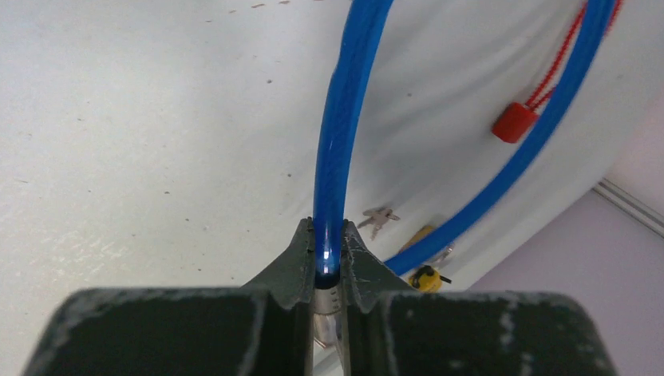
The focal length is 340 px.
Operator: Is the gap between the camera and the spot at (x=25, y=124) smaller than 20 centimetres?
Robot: Yep
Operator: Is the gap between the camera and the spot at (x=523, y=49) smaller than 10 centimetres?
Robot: Nope
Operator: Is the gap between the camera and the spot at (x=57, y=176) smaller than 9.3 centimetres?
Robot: Nope
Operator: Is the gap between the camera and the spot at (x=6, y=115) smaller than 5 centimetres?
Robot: Nope
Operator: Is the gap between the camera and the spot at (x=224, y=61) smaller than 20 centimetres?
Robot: Yep
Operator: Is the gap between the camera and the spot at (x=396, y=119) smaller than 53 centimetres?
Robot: Yep
